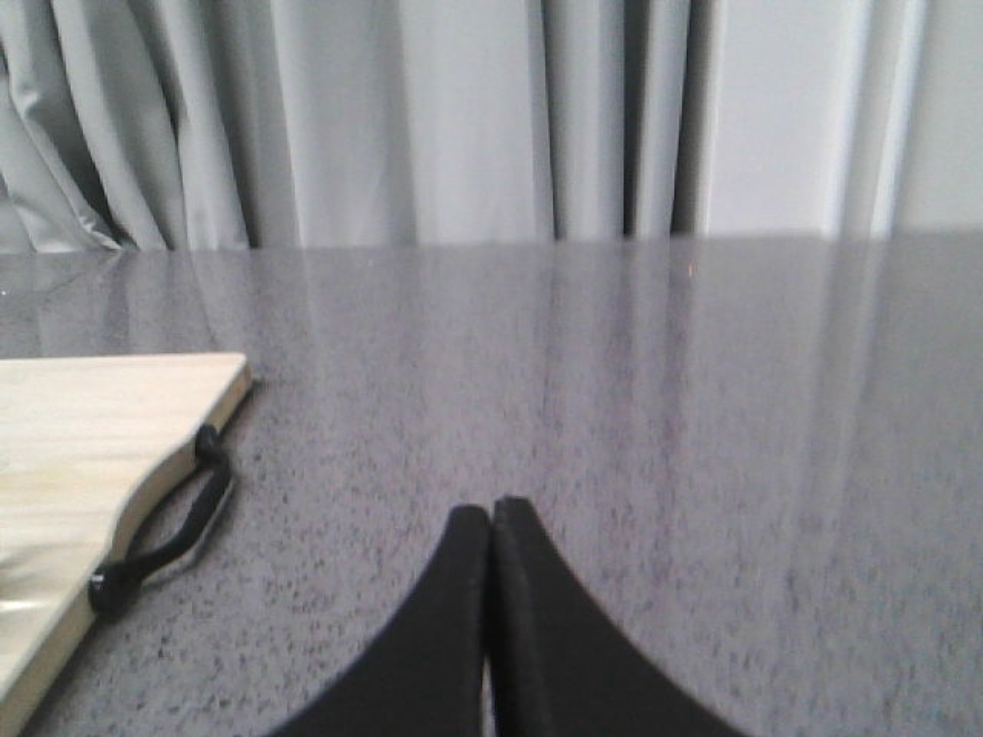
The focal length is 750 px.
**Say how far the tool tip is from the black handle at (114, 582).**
about 185 mm

